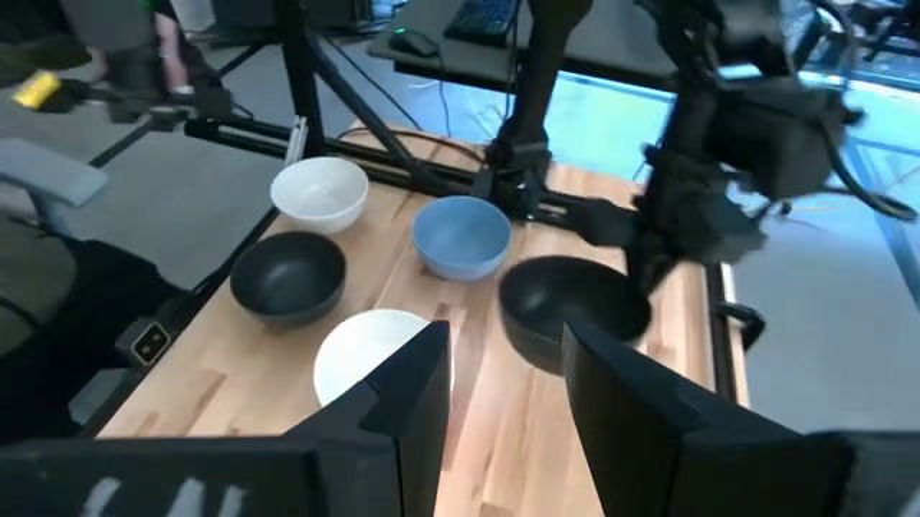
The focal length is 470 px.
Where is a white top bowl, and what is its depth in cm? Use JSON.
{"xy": [321, 187], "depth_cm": 80.0}
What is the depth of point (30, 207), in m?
1.055
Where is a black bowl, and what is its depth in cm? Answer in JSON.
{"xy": [289, 270], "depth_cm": 68.1}
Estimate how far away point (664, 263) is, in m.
0.443
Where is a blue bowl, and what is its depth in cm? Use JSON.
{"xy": [462, 229], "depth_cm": 77.4}
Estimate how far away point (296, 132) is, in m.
0.823
